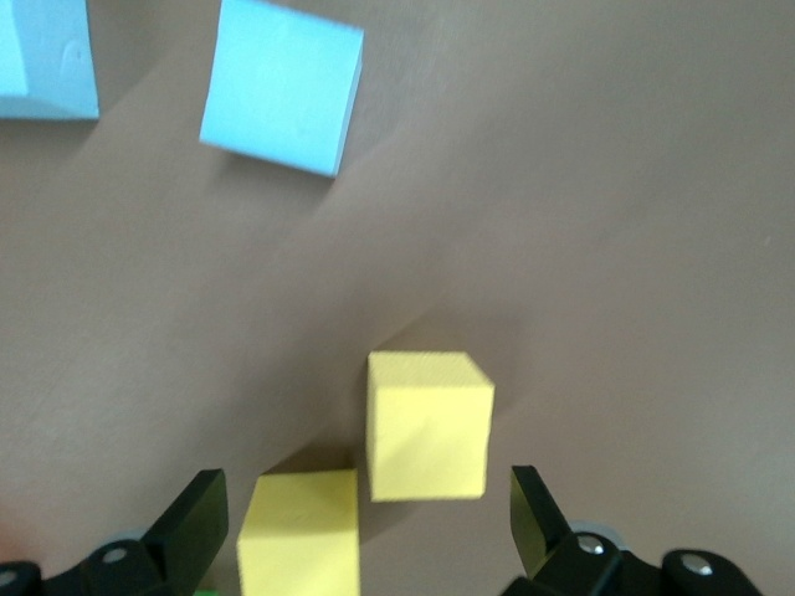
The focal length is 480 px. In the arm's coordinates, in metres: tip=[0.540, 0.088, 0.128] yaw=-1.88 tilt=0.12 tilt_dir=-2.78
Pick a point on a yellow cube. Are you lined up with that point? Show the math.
Yellow cube: at (429, 397)
Where the gripper would land: (364, 353)
Offset right in the image ≈ 0.031 m
Offset up in the image ≈ -0.006 m
Image right, in the arm's axes = (cos(yaw), sin(yaw)) = (cos(-1.88), sin(-1.88)) = (-0.304, -0.953)
Image up, in the arm's axes = (-sin(yaw), cos(yaw)) = (0.953, -0.304)
Move = offset right × image right + offset up × image up = 0.031 × (-0.304, -0.953) + (-0.006) × (0.953, -0.304) = (-0.015, -0.028) m
Goal = tip + move = (0.540, 0.088) + (-0.015, -0.028) = (0.525, 0.060) m
Distance to move = √((-0.015)² + (-0.028)²) = 0.032 m
Lined up (within 0.02 m)? 0.032 ≥ 0.02, so no
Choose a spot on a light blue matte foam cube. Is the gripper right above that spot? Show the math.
Light blue matte foam cube: at (47, 83)
Where the gripper would land: (364, 353)
Offset right in the image ≈ -0.137 m
Offset up in the image ≈ 0.144 m
Image right, in the arm's axes = (cos(yaw), sin(yaw)) = (cos(-1.88), sin(-1.88)) = (-0.304, -0.953)
Image up, in the arm's axes = (-sin(yaw), cos(yaw)) = (0.953, -0.304)
Move = offset right × image right + offset up × image up = -0.137 × (-0.304, -0.953) + 0.144 × (0.953, -0.304) = (0.179, 0.087) m
Goal = tip + move = (0.540, 0.088) + (0.179, 0.087) = (0.719, 0.175) m
Distance to move = √(0.179² + 0.087²) = 0.199 m
Lined up (within 0.02 m)? 0.199 ≥ 0.02, so no
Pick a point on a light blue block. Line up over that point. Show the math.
Light blue block: at (288, 65)
Where the gripper would land: (364, 353)
Offset right in the image ≈ -0.030 m
Offset up in the image ≈ 0.149 m
Image right, in the arm's axes = (cos(yaw), sin(yaw)) = (cos(-1.88), sin(-1.88)) = (-0.304, -0.953)
Image up, in the arm's axes = (-sin(yaw), cos(yaw)) = (0.953, -0.304)
Move = offset right × image right + offset up × image up = -0.030 × (-0.304, -0.953) + 0.149 × (0.953, -0.304) = (0.151, -0.017) m
Goal = tip + move = (0.540, 0.088) + (0.151, -0.017) = (0.691, 0.071) m
Distance to move = √(0.151² + (-0.017)²) = 0.152 m
Lined up already (within 0.02 m)? 0.152 ≥ 0.02, so no
